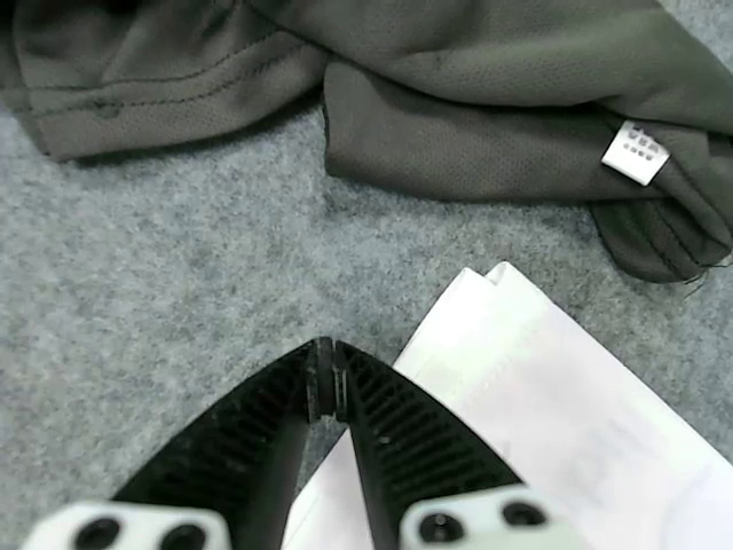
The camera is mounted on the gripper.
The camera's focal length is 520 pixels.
the small white label at (636, 152) z-depth: 140 mm.
closer to camera (the point at (680, 440) vs the point at (693, 134)): The point at (693, 134).
the point at (56, 486) distance from lens: 139 mm.
est. distance the point at (165, 76) to the small white label at (636, 152): 127 mm.
the point at (605, 151) depth estimate: 144 mm.
